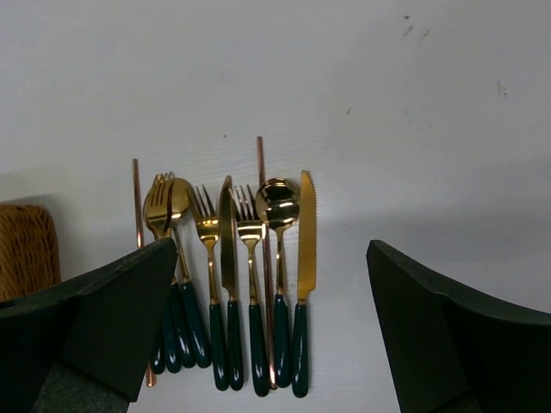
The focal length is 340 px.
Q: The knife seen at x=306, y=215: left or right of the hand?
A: right
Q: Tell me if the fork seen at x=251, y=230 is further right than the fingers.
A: no
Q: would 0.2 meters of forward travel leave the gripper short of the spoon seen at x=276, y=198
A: no
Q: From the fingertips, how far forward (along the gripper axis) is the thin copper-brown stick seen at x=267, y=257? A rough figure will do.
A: 3 inches
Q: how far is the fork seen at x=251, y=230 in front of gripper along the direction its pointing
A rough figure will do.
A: 4 inches
